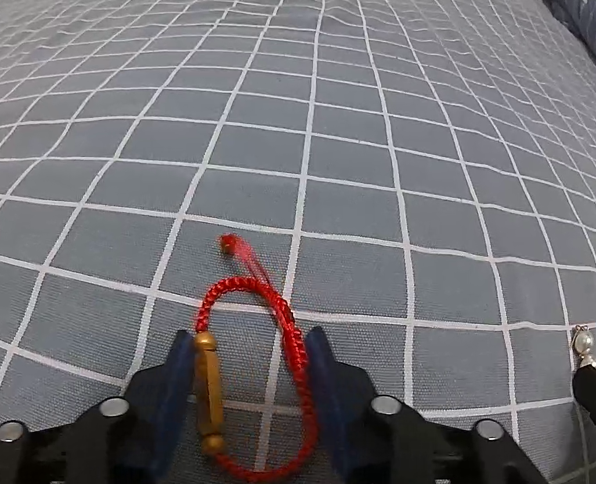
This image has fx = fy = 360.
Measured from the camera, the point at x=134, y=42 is 269 millimetres away.
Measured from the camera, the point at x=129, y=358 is 108 millimetres away.
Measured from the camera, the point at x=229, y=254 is 141 millimetres away.
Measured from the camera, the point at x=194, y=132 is 188 millimetres away.
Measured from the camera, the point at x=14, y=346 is 99 millimetres away.
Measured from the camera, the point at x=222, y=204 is 157 millimetres away.
